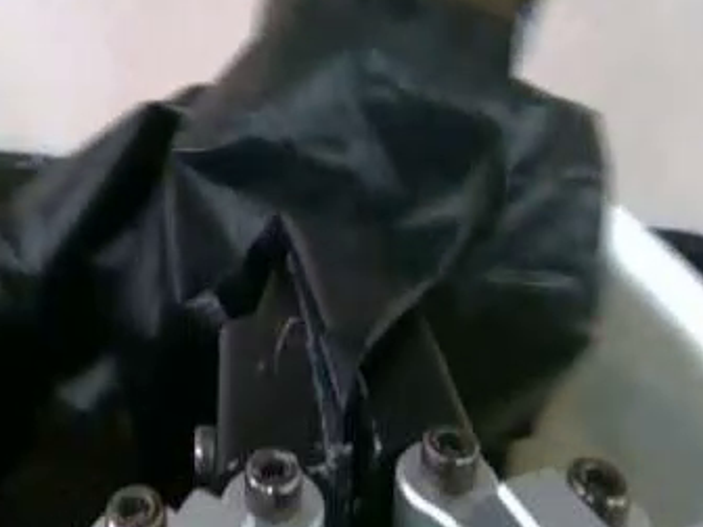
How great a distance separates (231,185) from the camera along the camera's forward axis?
0.126 m

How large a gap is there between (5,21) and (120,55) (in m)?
0.087

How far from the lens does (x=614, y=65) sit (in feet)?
1.407

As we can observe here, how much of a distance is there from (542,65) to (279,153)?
0.341 m

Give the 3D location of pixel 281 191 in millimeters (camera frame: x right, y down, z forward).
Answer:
(-13, -10, 126)

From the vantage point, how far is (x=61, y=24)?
1.476 feet

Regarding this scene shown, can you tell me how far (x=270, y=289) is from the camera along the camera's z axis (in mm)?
119

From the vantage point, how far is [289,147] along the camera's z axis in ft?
0.414

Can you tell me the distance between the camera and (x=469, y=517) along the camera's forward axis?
0.088m

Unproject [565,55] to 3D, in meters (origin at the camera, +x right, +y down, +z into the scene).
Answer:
(0.123, -0.092, 0.428)

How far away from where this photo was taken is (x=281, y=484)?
8.5 cm

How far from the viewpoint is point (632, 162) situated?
18.60 inches

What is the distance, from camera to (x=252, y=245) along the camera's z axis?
124 millimetres

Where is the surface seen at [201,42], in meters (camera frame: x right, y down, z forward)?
(-0.101, -0.112, 0.449)
